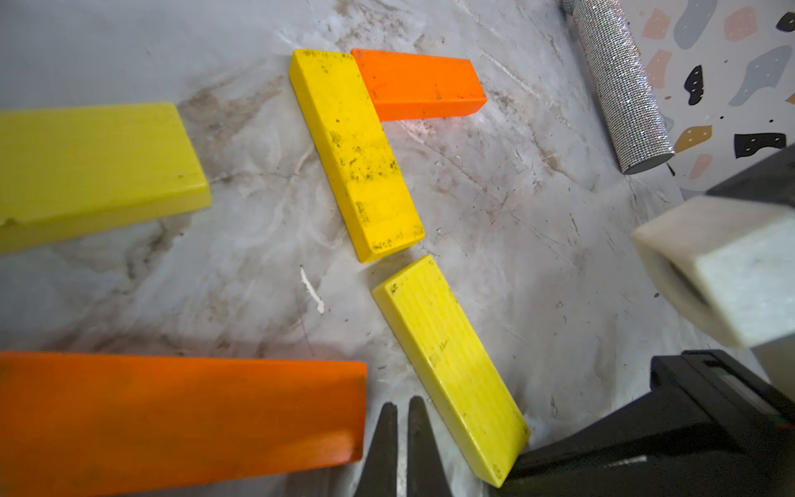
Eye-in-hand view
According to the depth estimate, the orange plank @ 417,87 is 148 mm from the camera.
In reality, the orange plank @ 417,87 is 33 mm wide.
